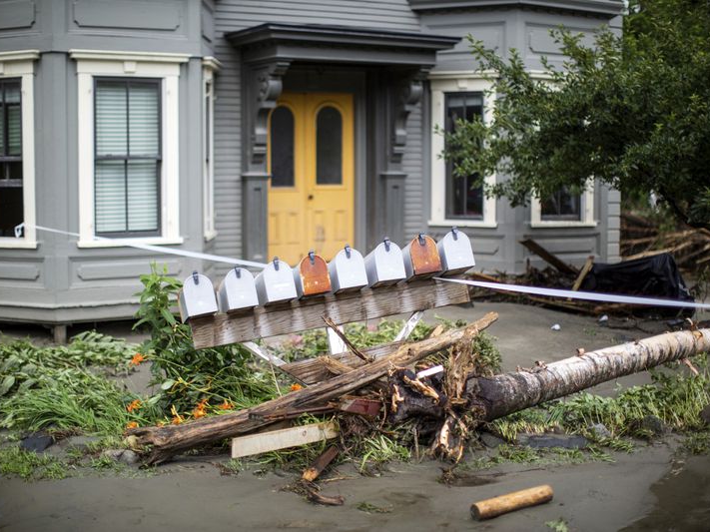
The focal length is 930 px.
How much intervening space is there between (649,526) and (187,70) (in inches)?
319

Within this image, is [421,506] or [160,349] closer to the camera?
[421,506]

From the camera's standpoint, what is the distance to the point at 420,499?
18.6 feet

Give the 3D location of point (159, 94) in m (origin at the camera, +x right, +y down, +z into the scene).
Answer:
(-2.38, -2.09, 11.27)

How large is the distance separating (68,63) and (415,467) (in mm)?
6952

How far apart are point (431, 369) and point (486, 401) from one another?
44 centimetres

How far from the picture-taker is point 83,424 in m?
7.03

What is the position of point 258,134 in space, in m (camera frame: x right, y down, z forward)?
(-1.33, -1.81, 12.71)

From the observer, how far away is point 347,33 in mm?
12437

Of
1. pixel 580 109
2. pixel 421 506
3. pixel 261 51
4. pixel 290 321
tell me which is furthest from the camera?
pixel 261 51

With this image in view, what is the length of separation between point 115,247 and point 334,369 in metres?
5.34

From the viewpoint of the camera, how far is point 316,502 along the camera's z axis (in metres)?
5.58

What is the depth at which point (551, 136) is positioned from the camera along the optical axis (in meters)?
10.6

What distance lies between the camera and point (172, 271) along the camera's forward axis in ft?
37.4

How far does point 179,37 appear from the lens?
1127 centimetres

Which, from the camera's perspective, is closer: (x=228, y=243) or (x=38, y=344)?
(x=38, y=344)

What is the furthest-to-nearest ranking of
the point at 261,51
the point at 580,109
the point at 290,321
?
the point at 261,51
the point at 580,109
the point at 290,321

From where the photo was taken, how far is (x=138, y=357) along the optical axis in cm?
756

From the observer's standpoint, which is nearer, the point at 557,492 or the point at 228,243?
the point at 557,492

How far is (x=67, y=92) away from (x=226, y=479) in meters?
6.40

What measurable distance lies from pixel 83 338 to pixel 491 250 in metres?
6.47

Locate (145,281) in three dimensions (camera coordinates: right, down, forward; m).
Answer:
(-1.61, 0.12, 7.08)

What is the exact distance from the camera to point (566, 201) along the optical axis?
14596mm
